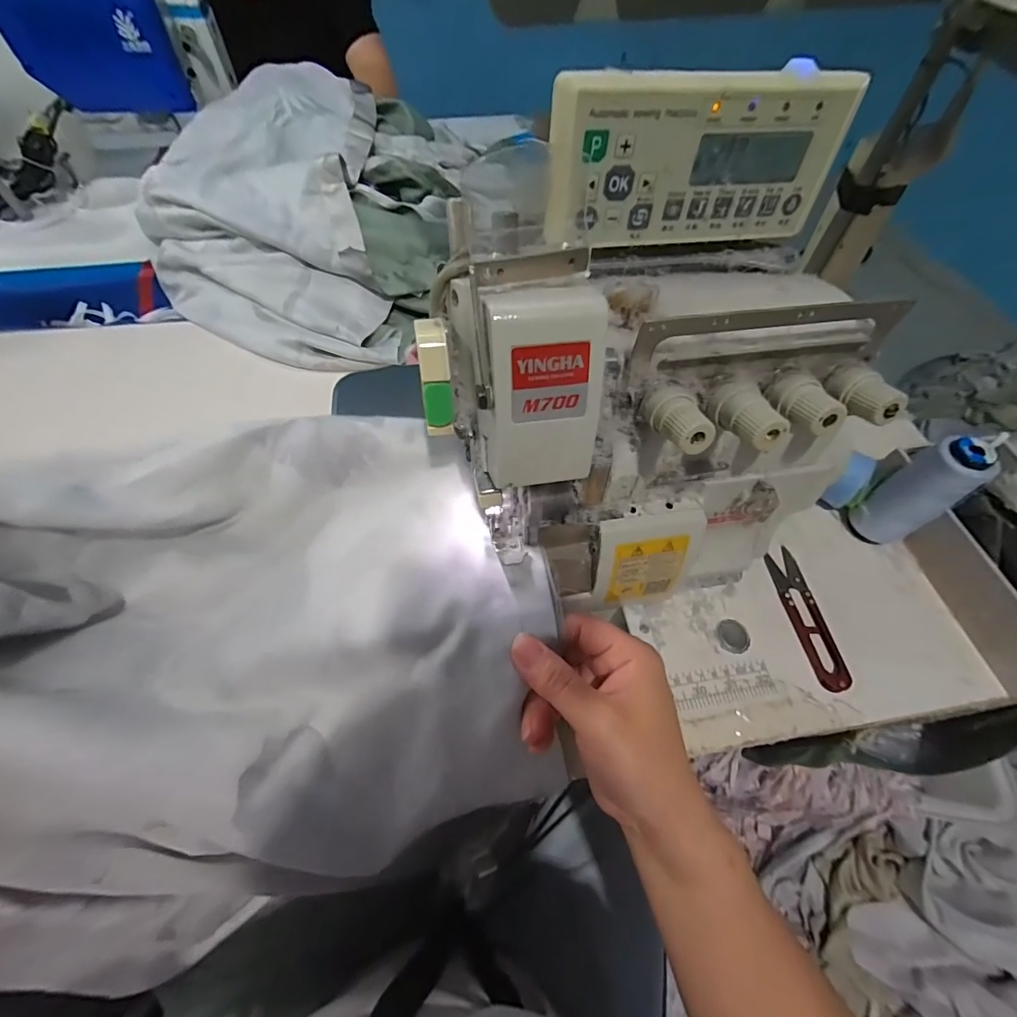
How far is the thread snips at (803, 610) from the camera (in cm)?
36.1
